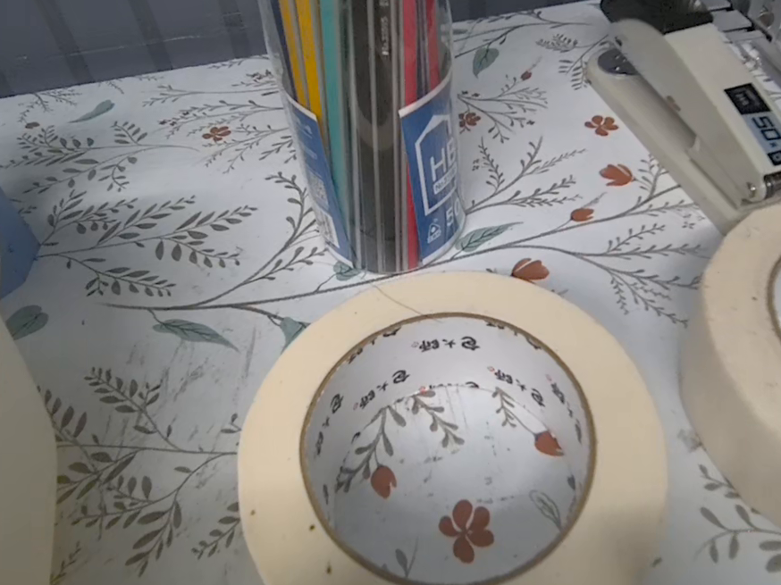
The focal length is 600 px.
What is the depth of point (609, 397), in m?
0.171
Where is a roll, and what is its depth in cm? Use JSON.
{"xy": [456, 455], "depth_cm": 20.4}
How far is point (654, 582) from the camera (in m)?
0.172
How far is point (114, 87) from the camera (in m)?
0.400
